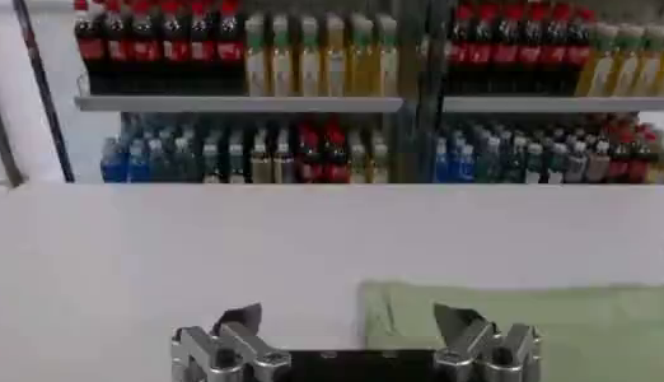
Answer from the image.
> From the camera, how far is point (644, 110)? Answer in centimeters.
Approximately 126.3 cm.
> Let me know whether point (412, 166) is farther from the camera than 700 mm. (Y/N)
Y.
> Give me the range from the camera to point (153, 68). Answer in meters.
The depth is 1.125 m.
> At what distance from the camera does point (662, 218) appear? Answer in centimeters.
It's about 46.9 cm away.
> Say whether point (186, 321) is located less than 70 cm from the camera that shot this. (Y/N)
Y.
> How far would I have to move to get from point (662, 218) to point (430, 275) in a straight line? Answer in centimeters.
Straight line: 30.6 cm.
